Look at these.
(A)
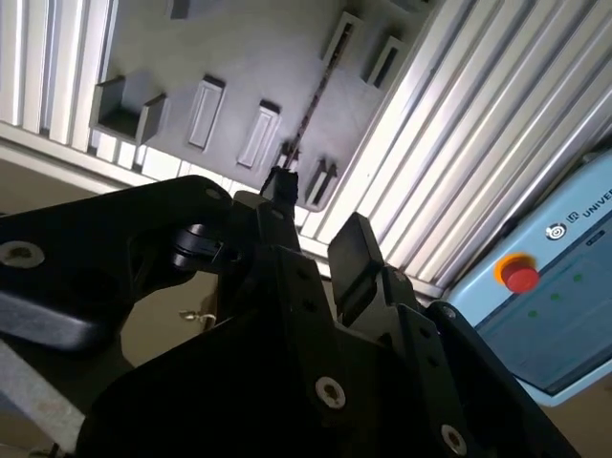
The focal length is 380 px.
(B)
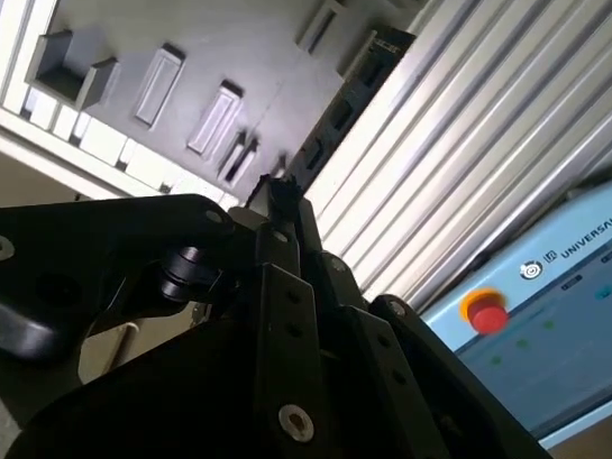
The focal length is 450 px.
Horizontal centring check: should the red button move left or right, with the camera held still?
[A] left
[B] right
A
